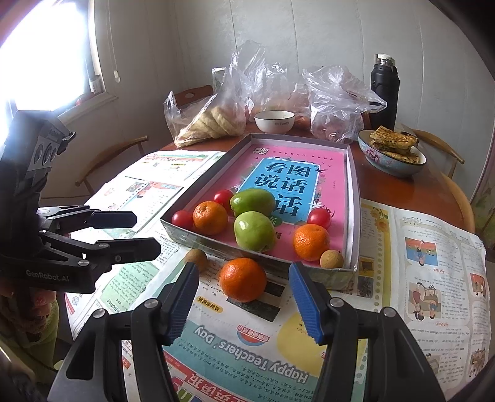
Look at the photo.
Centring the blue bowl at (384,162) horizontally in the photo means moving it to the left.
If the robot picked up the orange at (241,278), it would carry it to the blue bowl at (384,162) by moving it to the right in the frame.
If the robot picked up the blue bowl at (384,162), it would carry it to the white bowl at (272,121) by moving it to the left in the frame.
